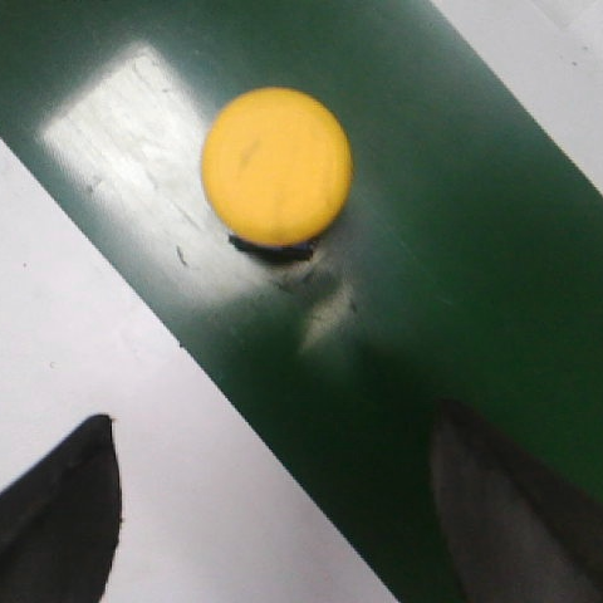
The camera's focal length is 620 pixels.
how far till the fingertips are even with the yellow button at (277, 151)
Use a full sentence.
Depth-wise, along the approach, the yellow button at (277, 151) lies in front of the fingers by 6.2 cm.

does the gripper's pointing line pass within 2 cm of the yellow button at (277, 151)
no

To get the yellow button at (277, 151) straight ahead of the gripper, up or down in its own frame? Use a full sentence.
In the end effector's frame, the vertical direction toward the yellow button at (277, 151) is up.

